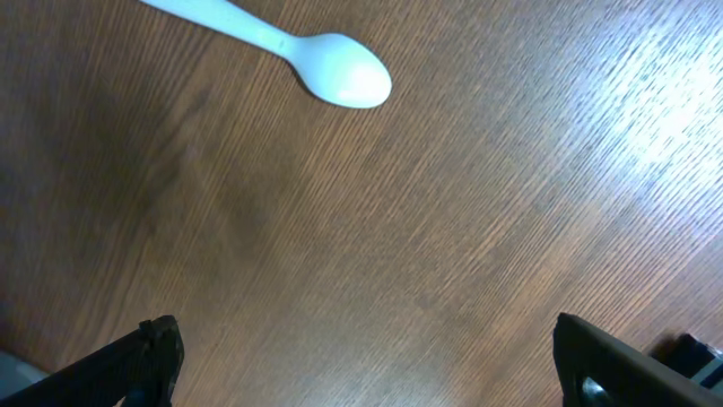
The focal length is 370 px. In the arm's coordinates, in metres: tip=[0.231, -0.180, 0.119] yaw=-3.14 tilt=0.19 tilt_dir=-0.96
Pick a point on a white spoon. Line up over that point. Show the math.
White spoon: at (342, 71)
Where the gripper would land: (383, 203)
Gap right in the picture: about -0.023 m
Gap up in the picture: about 0.073 m
Picture right, in the arm's axes = (cos(yaw), sin(yaw)) = (cos(-3.14), sin(-3.14)) = (-1.000, -0.002)
Picture up, in the arm's axes = (-sin(yaw), cos(yaw)) = (0.002, -1.000)
Move = gap right * picture right + gap up * picture up = -0.023 * (-1.000, -0.002) + 0.073 * (0.002, -1.000) = (0.023, -0.073) m
New position = tip + move = (0.231, -0.180) + (0.023, -0.073) = (0.254, -0.253) m
Length of the move = sqrt(0.023^2 + (-0.073)^2) = 0.077 m
Already lined up (within 0.02 m)? 0.077 >= 0.02, so no
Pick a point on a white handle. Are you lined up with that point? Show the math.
White handle: at (234, 27)
Where the gripper would land: (383, 203)
Gap right in the picture: about -0.082 m
Gap up in the picture: about 0.096 m
Picture right, in the arm's axes = (cos(yaw), sin(yaw)) = (cos(-3.14), sin(-3.14)) = (-1.000, -0.002)
Picture up, in the arm's axes = (-sin(yaw), cos(yaw)) = (0.002, -1.000)
Move = gap right * picture right + gap up * picture up = -0.082 * (-1.000, -0.002) + 0.096 * (0.002, -1.000) = (0.082, -0.096) m
New position = tip + move = (0.231, -0.180) + (0.082, -0.096) = (0.313, -0.276) m
Length of the move = sqrt(0.082^2 + (-0.096)^2) = 0.126 m
Lined up (within 0.02 m)? 0.126 >= 0.02, so no
